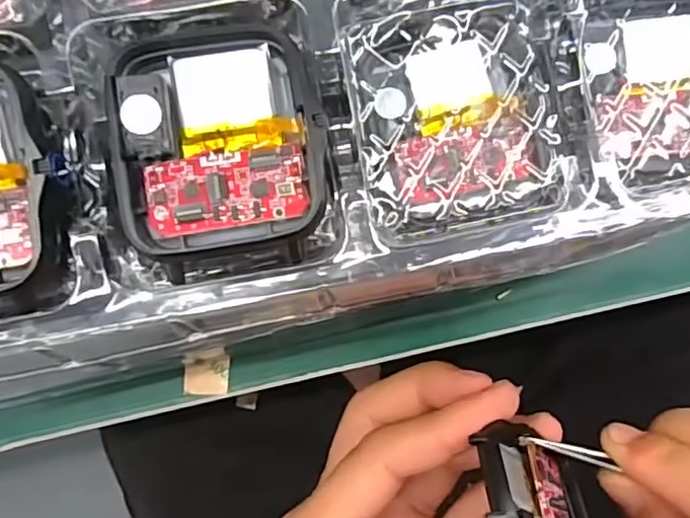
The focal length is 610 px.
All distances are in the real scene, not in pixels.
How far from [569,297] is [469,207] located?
11.4 centimetres

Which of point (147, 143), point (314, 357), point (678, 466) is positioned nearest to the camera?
point (147, 143)

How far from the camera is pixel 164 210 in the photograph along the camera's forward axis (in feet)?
0.390

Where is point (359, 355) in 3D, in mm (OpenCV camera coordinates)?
(6, 35, 225)

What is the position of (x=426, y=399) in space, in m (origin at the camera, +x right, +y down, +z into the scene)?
(0.028, 0.048, 0.207)

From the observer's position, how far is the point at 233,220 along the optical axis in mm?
118

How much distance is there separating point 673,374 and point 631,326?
0.054 m

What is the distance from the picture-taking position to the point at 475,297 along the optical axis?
0.731 feet

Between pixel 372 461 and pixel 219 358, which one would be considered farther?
pixel 219 358

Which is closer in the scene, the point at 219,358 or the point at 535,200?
the point at 535,200

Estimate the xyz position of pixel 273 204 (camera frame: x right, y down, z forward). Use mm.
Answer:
(-13, -11, 119)

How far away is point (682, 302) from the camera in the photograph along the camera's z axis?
1.670 ft

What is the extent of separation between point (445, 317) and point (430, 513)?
0.070 meters

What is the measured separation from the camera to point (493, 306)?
0.730ft

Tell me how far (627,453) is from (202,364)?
0.147 meters

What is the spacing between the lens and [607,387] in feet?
1.736

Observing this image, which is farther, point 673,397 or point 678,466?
point 673,397

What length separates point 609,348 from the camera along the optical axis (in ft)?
1.748

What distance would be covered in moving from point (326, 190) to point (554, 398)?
1.585 ft

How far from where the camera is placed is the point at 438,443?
17.8 centimetres

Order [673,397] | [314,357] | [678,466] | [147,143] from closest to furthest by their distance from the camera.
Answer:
[147,143]
[678,466]
[314,357]
[673,397]

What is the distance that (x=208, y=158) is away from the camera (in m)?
0.121
